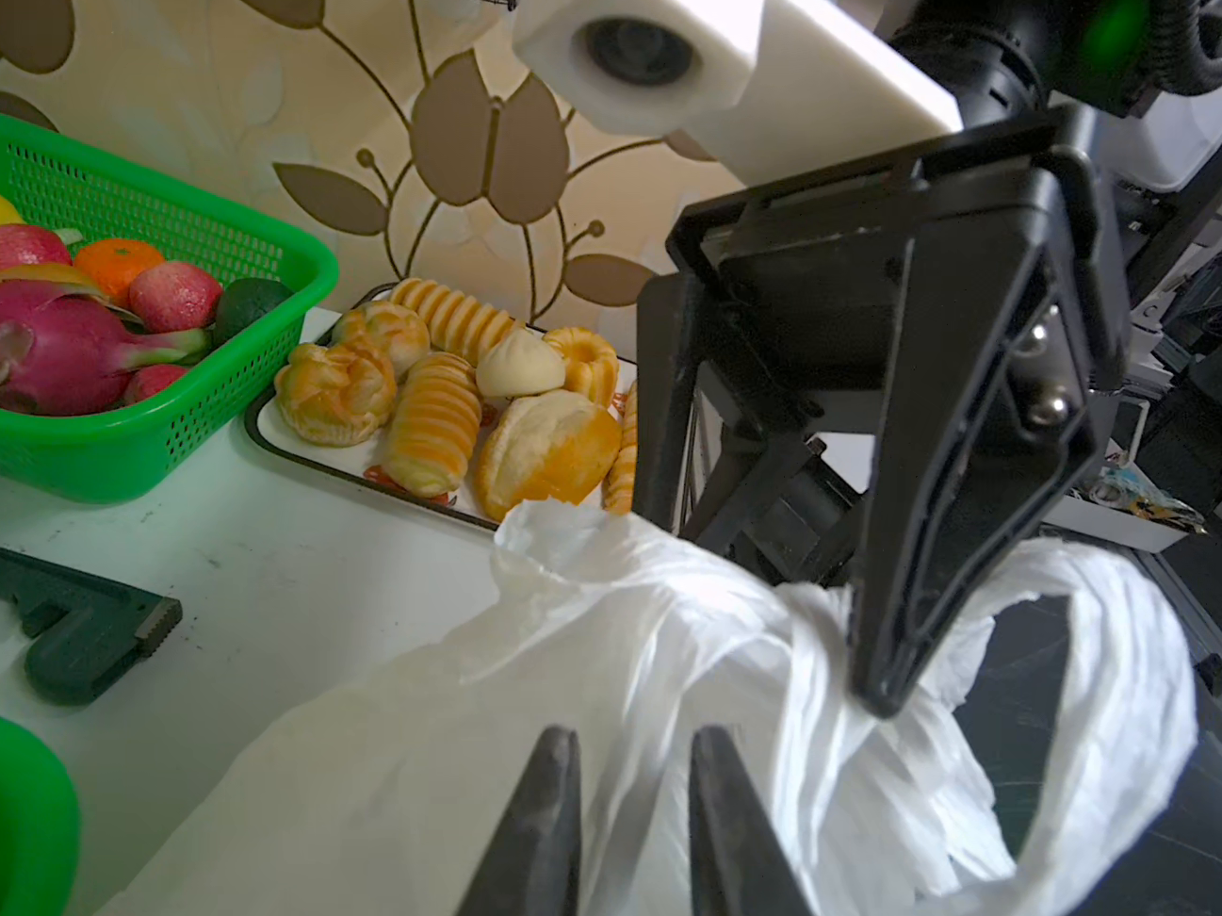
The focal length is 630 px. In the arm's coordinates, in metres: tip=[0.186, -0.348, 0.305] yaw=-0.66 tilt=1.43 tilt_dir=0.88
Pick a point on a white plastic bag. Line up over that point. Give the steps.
White plastic bag: at (636, 642)
Spot straight below the gripper: (633, 767)
Offset right in the picture: about -0.002 m
Offset up in the picture: about 0.014 m
Picture right, in the arm's axes = (cos(yaw), sin(yaw)) = (cos(-0.66), sin(-0.66)) = (0.790, -0.613)
Picture up, in the arm's axes = (-sin(yaw), cos(yaw)) = (0.613, 0.790)
Move = offset right * picture right + offset up * picture up = -0.002 * (0.790, -0.613) + 0.014 * (0.613, 0.790) = (0.007, 0.012) m
Target = tip + move = (0.186, -0.348) + (0.007, 0.012) = (0.193, -0.336) m
Length of the move = sqrt(0.007^2 + 0.012^2) = 0.014 m
Lined up before the move (within 0.02 m)? 0.014 < 0.02, so yes
